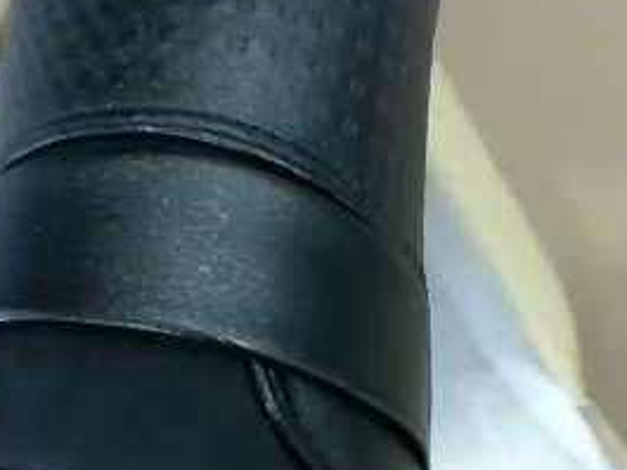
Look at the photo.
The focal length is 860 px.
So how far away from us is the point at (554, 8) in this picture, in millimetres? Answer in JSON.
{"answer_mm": 333}
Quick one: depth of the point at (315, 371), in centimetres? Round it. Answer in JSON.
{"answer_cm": 9}
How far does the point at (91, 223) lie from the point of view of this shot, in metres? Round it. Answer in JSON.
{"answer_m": 0.09}
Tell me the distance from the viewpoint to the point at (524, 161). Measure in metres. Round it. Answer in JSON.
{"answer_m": 0.35}
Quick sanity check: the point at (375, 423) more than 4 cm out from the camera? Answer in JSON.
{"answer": true}
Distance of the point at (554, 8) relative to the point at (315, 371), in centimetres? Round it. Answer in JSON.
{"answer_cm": 28}
